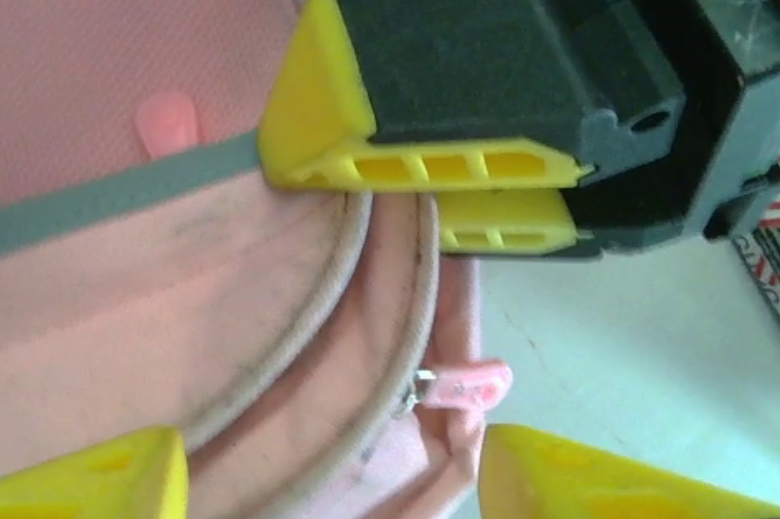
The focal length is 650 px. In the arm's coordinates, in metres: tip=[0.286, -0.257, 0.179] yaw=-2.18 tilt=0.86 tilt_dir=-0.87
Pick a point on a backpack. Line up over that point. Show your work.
Backpack: pixel (55, 317)
Where the gripper would land: (280, 456)
Error right in the image ≈ -0.048 m
Error up in the image ≈ 0.029 m
Image right, in the arm's axes = (cos(yaw), sin(yaw)) = (cos(-2.18), sin(-2.18)) = (-0.572, -0.820)
Image up, in the arm's axes = (-sin(yaw), cos(yaw)) = (0.820, -0.572)
Move = error right × image right + error up × image up = -0.048 × (-0.572, -0.820) + 0.029 × (0.820, -0.572) = (0.051, 0.023) m
Goal = tip + move = (0.286, -0.257) + (0.051, 0.023) = (0.337, -0.234) m
Distance to move = √(0.051² + 0.023²) = 0.056 m
Lined up already (within 0.02 m)? 0.056 ≥ 0.02, so no
